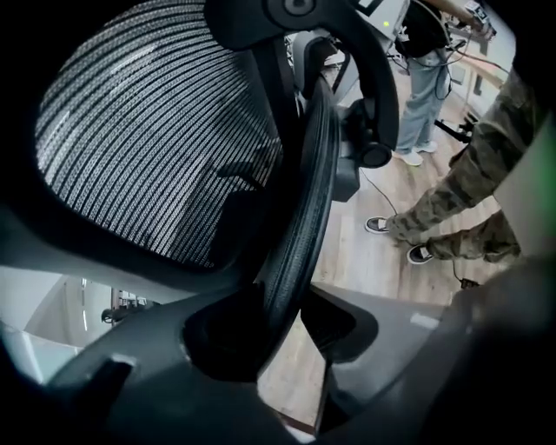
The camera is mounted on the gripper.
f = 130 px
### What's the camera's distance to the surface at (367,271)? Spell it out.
Twenty-seven inches.

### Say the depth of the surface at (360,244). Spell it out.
Thirty inches.

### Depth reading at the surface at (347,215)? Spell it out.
Thirty-four inches.

